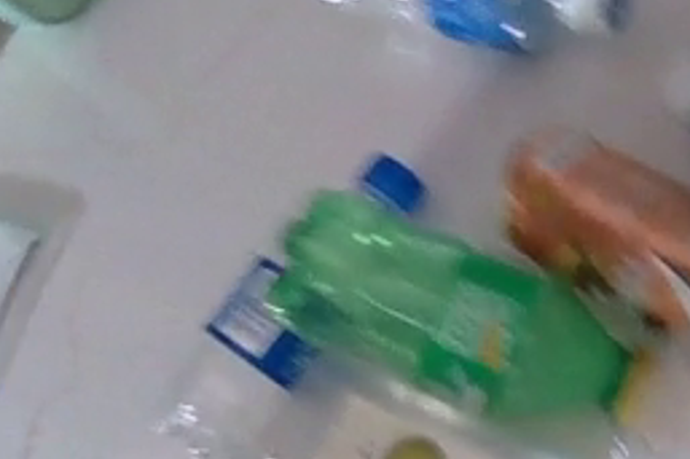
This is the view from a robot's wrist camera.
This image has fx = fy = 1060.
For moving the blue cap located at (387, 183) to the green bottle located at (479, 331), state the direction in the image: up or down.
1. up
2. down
2
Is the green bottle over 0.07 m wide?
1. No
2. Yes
1
